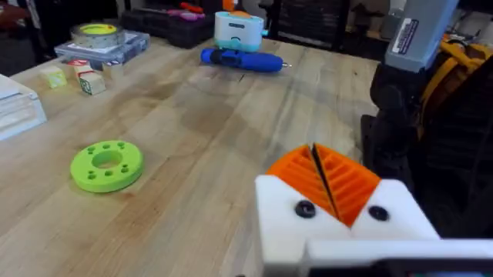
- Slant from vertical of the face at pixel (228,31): 2°
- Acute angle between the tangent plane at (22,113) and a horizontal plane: 83°
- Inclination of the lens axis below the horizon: 36°
